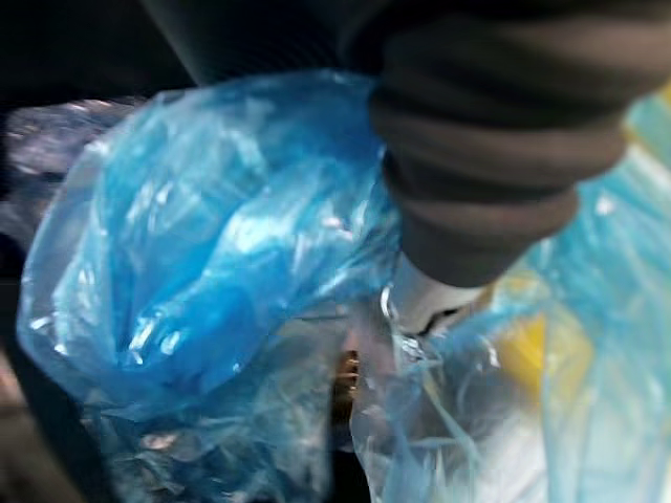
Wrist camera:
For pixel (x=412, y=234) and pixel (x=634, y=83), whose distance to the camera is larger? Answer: pixel (x=412, y=234)
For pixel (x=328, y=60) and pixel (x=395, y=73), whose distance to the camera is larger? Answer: pixel (x=328, y=60)
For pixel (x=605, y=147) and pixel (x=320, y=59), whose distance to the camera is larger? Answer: pixel (x=320, y=59)
